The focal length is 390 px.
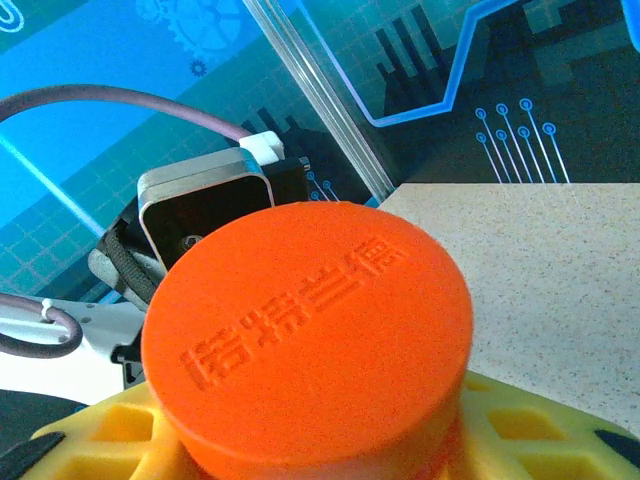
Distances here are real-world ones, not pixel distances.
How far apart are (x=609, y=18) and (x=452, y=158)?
0.323m

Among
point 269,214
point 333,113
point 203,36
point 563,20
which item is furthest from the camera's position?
point 333,113

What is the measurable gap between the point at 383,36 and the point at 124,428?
2.168ft

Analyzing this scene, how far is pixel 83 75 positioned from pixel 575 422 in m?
0.794

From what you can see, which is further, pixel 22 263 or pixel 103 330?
pixel 22 263

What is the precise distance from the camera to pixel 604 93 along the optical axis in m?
0.421

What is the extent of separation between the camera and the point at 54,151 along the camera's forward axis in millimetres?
642

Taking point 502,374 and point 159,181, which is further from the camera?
point 502,374

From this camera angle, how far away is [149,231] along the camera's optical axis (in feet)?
0.398

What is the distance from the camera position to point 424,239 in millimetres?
69

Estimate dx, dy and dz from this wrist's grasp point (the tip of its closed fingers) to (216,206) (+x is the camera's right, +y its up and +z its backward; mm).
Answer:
(-35, 47, -32)

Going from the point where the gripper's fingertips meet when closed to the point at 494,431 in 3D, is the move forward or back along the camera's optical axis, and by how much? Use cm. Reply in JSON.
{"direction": "back", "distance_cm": 3.3}

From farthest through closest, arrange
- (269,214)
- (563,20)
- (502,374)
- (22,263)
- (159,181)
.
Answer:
(22,263) → (563,20) → (502,374) → (159,181) → (269,214)

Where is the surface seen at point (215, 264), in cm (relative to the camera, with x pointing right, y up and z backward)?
(-1.9, -0.4, -6.9)

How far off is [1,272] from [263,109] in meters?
0.537

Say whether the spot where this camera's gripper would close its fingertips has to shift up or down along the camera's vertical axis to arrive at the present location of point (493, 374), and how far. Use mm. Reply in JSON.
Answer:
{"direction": "down", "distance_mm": 93}

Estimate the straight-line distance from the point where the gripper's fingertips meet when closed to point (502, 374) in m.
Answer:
0.342

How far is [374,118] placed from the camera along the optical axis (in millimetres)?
781

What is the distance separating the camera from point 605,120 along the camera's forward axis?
439 millimetres

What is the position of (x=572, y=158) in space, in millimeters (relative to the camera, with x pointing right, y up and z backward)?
(326, 111, -503)

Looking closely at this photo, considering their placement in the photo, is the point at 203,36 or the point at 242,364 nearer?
the point at 242,364

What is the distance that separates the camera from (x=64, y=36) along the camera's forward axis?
62.9cm

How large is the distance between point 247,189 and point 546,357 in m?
0.354

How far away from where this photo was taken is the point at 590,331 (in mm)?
356

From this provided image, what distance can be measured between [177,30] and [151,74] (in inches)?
3.72

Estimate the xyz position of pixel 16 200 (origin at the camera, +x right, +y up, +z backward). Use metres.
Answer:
(-0.493, 0.070, -0.626)

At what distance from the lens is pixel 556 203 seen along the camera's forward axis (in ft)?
1.693
